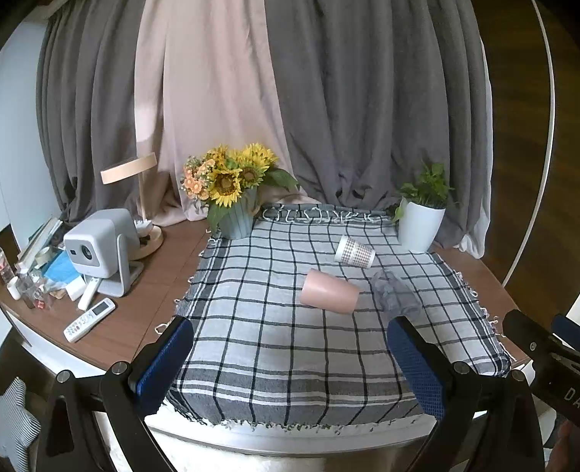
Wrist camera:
Operator: Find the distance between the white patterned paper cup seen at [354, 252] and the camera. I need it in meters.
Robot: 0.557 metres.
Operator: Find the distance between the checked cloth seen at [255, 336] and the camera. I need it in meters.
Robot: 0.396 metres.
Operator: Find the distance between the projector seen at [98, 248] and the camera. I need it in meters.
Robot: 0.379 metres.
Operator: Find the distance between the white potted plant seen at [421, 225] and the camera. I need it in meters.
Robot: 0.595 metres.
Operator: Find the distance between the sunflower vase seen at [236, 217] and the camera. I need it in meters.
Robot: 0.657 metres.
